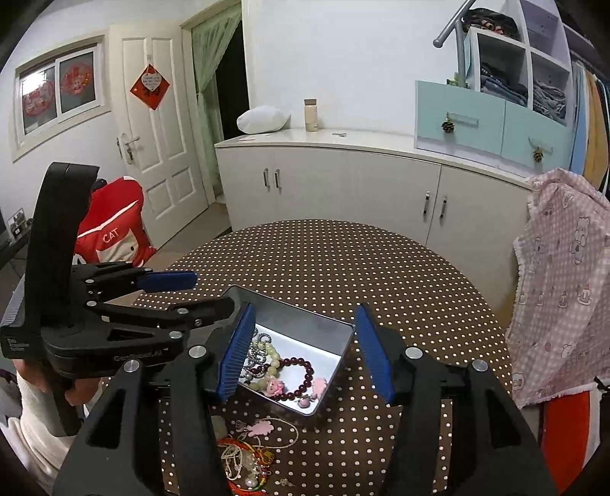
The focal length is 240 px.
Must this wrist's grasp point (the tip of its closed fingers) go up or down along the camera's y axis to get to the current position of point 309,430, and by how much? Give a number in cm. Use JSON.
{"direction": "down", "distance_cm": 13.3}

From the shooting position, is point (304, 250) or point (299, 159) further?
point (299, 159)

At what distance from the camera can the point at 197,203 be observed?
2136 millimetres

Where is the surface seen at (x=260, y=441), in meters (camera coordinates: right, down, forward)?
(-0.042, 0.180, 0.163)

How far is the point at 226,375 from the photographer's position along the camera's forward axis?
0.07 metres

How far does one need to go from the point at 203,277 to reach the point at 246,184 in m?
0.95

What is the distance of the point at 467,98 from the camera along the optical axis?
0.58 m

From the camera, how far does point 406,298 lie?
0.30m

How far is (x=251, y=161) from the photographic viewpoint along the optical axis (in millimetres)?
1116

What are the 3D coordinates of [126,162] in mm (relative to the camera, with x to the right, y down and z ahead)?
(-1287, -626, 1259)

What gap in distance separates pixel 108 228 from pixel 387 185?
115.6 centimetres

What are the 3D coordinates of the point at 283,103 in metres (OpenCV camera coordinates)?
(-0.141, -0.952, 1.327)

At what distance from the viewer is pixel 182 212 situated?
1.96 m

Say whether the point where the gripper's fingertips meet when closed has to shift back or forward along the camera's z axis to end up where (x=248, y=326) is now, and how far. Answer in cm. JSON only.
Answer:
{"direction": "back", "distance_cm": 2.2}

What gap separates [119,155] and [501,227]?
88.21 inches

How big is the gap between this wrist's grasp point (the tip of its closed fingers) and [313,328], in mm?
107

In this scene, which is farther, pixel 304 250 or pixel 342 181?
pixel 342 181

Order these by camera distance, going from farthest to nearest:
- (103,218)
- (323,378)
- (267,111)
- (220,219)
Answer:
(220,219) → (267,111) → (103,218) → (323,378)

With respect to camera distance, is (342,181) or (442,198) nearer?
(442,198)

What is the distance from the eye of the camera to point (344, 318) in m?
0.29

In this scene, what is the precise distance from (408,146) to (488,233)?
0.49m

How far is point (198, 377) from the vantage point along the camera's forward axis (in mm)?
64

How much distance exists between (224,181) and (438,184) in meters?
1.11

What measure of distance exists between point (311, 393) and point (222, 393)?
0.578 ft

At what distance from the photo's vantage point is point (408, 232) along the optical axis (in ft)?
3.02

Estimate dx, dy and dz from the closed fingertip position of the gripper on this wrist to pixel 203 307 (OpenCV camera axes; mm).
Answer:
(-70, 3, 18)

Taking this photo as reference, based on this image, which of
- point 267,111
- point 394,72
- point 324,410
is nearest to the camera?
point 324,410
